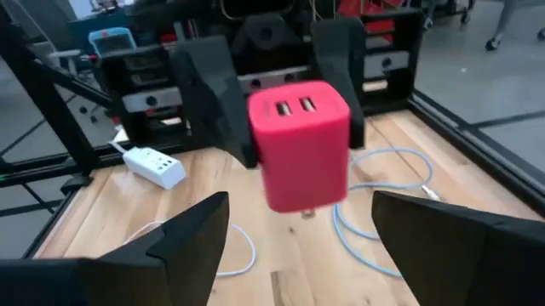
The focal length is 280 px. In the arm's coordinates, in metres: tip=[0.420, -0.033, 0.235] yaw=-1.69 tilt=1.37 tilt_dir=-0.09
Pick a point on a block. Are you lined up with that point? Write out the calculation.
Block: pixel (300, 153)
Spot straight below the gripper: (299, 201)
Gap right in the image ≈ 0.003 m
Gap up in the image ≈ -0.006 m (as if seen from straight overhead; perspective puts the point's pixel above the landing spot)
Image right, in the arm's axes = (cos(yaw), sin(yaw)) = (cos(-1.69), sin(-1.69)) = (-0.119, -0.993)
Image up, in the arm's axes = (-sin(yaw), cos(yaw)) = (0.993, -0.119)
Move = gap right * image right + gap up * image up = 0.003 * (-0.119, -0.993) + (-0.006) * (0.993, -0.119) = (-0.006, -0.002) m
Goal = tip + move = (0.420, -0.033) + (-0.006, -0.002) = (0.414, -0.035) m
Distance to move = sqrt((-0.006)^2 + (-0.002)^2) = 0.006 m
Lined up (within 0.02 m)? 0.006 < 0.02, so yes
